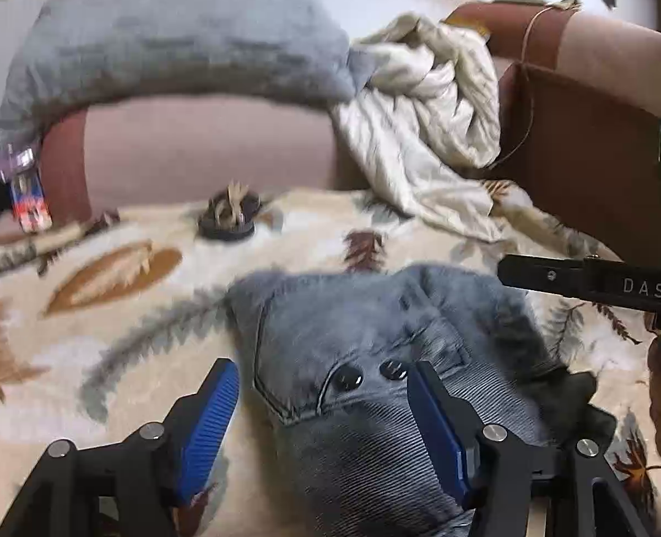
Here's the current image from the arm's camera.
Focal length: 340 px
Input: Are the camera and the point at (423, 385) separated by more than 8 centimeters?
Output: yes
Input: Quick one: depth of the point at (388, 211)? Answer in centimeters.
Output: 52.1 centimeters
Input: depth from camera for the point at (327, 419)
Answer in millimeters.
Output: 157 millimeters
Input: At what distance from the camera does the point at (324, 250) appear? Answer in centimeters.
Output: 40.0 centimeters
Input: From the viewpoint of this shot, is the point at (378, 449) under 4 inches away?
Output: no
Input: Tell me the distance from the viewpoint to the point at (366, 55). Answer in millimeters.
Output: 517 millimeters
